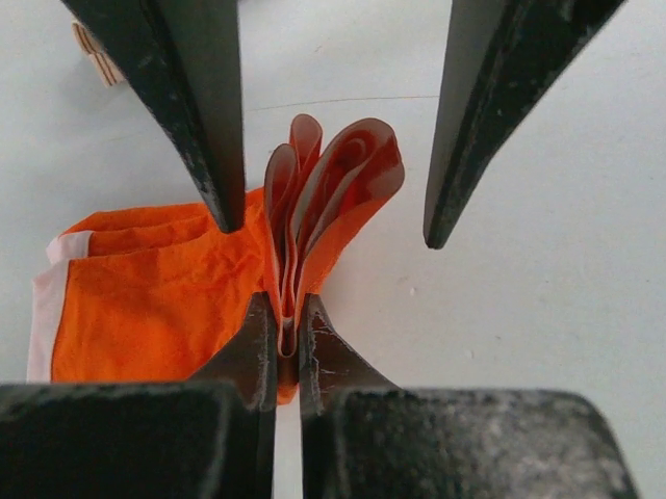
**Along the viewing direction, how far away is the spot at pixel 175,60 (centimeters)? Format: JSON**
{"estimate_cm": 6.9}

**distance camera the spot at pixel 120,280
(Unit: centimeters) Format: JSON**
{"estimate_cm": 21.5}

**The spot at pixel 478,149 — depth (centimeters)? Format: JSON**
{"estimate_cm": 10.0}

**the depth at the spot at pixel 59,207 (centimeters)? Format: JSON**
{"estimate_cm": 30.8}

